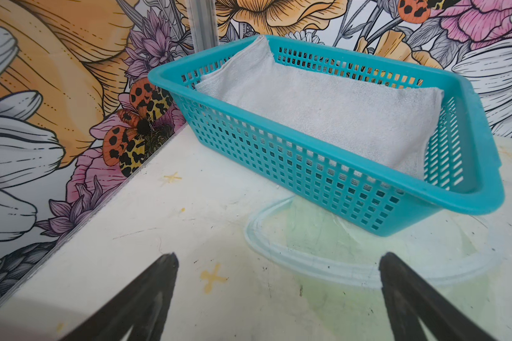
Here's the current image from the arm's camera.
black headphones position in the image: not in frame
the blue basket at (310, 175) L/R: right
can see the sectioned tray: false
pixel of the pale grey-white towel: (327, 113)
